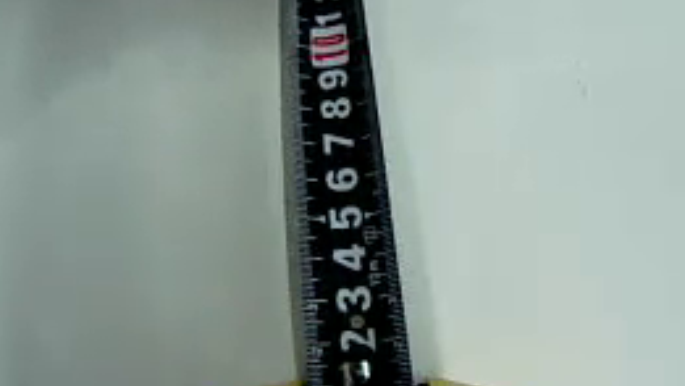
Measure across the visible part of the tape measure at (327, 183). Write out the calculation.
Real span ≈ 2.3 cm
Edges: (290, 188), (384, 176)
Span in the image = √((384 - 290)² + (188 - 176)²) = 95 px
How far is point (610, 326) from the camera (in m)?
0.13
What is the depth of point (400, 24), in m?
0.17
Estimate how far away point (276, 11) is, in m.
0.18
